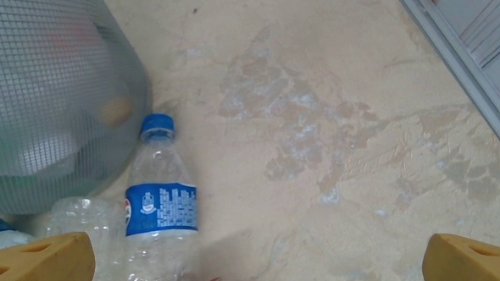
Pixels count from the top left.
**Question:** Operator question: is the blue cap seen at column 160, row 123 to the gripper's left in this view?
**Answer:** yep

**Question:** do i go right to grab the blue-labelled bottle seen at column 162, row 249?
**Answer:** nope

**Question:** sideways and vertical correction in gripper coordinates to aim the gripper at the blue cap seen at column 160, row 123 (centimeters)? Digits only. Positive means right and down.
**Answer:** [-9.5, 6.7]

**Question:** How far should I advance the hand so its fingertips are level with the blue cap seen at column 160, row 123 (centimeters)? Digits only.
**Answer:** 22.0

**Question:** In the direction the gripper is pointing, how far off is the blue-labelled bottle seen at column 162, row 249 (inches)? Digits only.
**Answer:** 5.0

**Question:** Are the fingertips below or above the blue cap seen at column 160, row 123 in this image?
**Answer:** below

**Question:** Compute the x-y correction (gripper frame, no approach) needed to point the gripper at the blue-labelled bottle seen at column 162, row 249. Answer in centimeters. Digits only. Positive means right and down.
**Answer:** [-7.8, 13.6]

